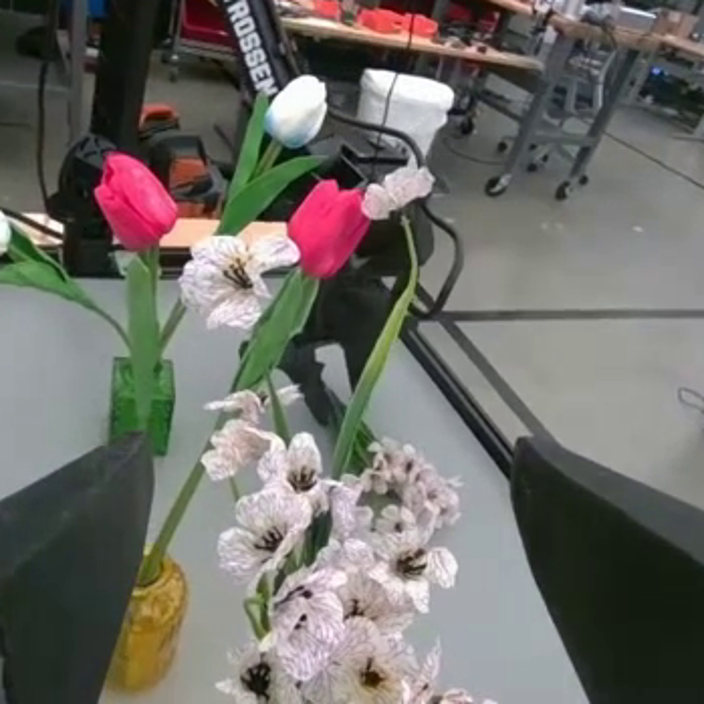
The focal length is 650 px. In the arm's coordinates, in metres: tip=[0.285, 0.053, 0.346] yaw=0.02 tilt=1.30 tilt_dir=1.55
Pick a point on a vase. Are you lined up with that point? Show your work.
Vase: at (158, 602)
Going straight down, the gripper lands at: (276, 675)
Gap right in the picture ≈ -0.041 m
Gap up in the picture ≈ 0.145 m
Picture right, in the arm's axes = (cos(yaw), sin(yaw)) = (cos(0.02), sin(0.02)) = (1.000, 0.020)
Picture up, in the arm's axes = (-sin(yaw), cos(yaw)) = (-0.020, 1.000)
Move = gap right × picture right + gap up × picture up = -0.041 × (1.000, 0.020) + 0.145 × (-0.020, 1.000) = (-0.044, 0.144) m
Target = tip + move = (0.285, 0.053) + (-0.044, 0.144) = (0.241, 0.197) m
Distance to move = √((-0.044)² + 0.144²) = 0.151 m
Lined up (within 0.02 m)? 0.151 ≥ 0.02, so no
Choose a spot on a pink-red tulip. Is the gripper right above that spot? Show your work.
Pink-red tulip: at (132, 196)
Going straight down, the gripper lands at: (276, 675)
Gap right in the picture ≈ -0.071 m
Gap up in the picture ≈ 0.211 m
Picture right, in the arm's axes = (cos(yaw), sin(yaw)) = (cos(0.02), sin(0.02)) = (1.000, 0.020)
Picture up, in the arm's axes = (-sin(yaw), cos(yaw)) = (-0.020, 1.000)
Move = gap right × picture right + gap up × picture up = -0.071 × (1.000, 0.020) + 0.211 × (-0.020, 1.000) = (-0.075, 0.210) m
Target = tip + move = (0.285, 0.053) + (-0.075, 0.210) = (0.210, 0.263) m
Distance to move = √((-0.075)² + 0.210²) = 0.223 m
Lined up (within 0.02 m)? 0.223 ≥ 0.02, so no
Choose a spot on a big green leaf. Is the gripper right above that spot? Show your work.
Big green leaf: at (247, 202)
Going straight down, the gripper lands at: (276, 675)
Gap right in the picture ≈ -0.015 m
Gap up in the picture ≈ 0.373 m
Picture right, in the arm's axes = (cos(yaw), sin(yaw)) = (cos(0.02), sin(0.02)) = (1.000, 0.020)
Picture up, in the arm's axes = (-sin(yaw), cos(yaw)) = (-0.020, 1.000)
Move = gap right × picture right + gap up × picture up = -0.015 × (1.000, 0.020) + 0.373 × (-0.020, 1.000) = (-0.022, 0.373) m
Target = tip + move = (0.285, 0.053) + (-0.022, 0.373) = (0.263, 0.426) m
Distance to move = √((-0.022)² + 0.373²) = 0.374 m
Lined up (within 0.02 m)? 0.374 ≥ 0.02, so no
